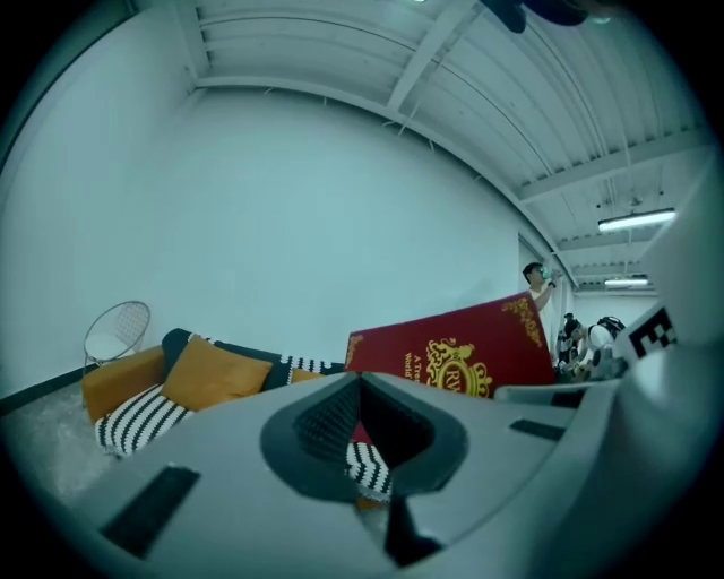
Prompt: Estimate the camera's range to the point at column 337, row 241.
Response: 42.6 inches.

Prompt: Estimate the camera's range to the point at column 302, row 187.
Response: 40.4 inches.

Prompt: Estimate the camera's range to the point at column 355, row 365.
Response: 9.8 inches.

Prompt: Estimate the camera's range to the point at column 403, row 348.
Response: 8.4 inches.

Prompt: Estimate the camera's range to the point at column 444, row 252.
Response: 52.9 inches.

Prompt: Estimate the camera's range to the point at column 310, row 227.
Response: 40.7 inches.

